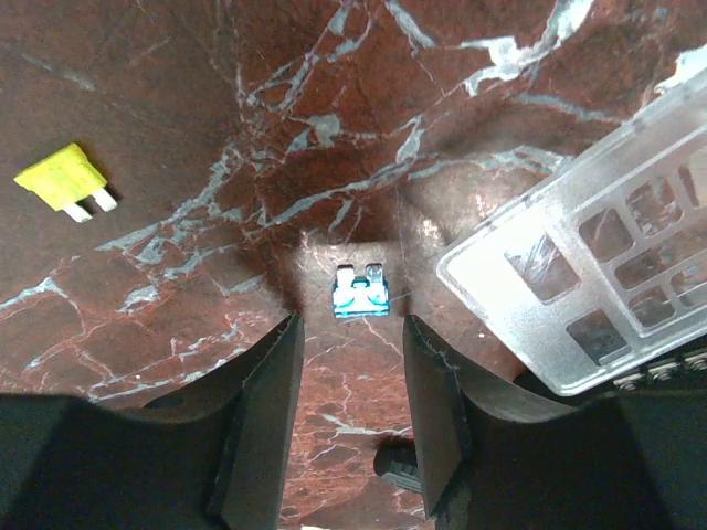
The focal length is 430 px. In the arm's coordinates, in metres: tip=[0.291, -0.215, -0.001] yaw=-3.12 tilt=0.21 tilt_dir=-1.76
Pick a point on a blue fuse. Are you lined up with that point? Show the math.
Blue fuse: at (359, 295)
Going straight down, the gripper lands at: (336, 317)
Offset right in the image ~ 0.008 m
Offset up in the image ~ 0.010 m
Image right, in the arm's axes = (cos(yaw), sin(yaw)) = (cos(-3.12), sin(-3.12)) = (-1.000, -0.022)
Image up, in the arm's axes = (-sin(yaw), cos(yaw)) = (0.022, -1.000)
Move = offset right * image right + offset up * image up = 0.008 * (-1.000, -0.022) + 0.010 * (0.022, -1.000) = (-0.008, -0.010) m
New position = tip + move = (0.291, -0.215) + (-0.008, -0.010) = (0.283, -0.225) m
Length of the move = sqrt((-0.008)**2 + (-0.010)**2) = 0.013 m
Lined up (within 0.02 m)? 0.013 < 0.02, so yes
